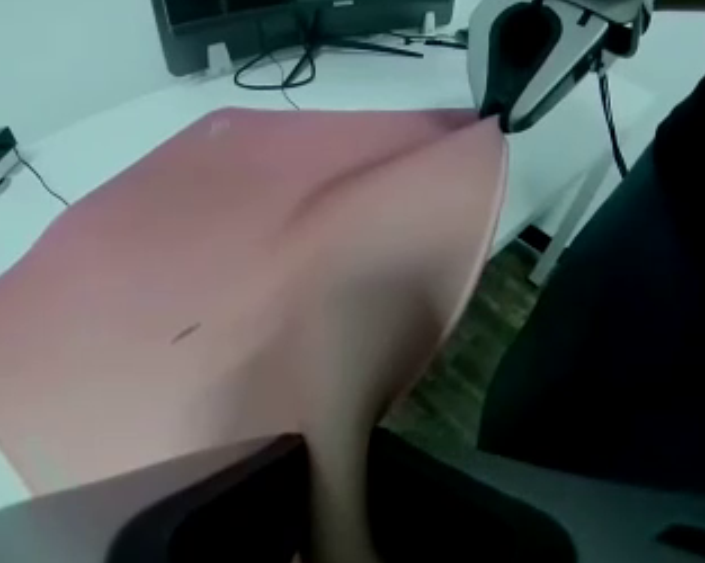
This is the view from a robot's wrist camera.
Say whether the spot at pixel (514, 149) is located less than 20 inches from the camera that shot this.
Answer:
Yes
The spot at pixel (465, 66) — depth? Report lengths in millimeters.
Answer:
Somewhere near 600 millimeters.
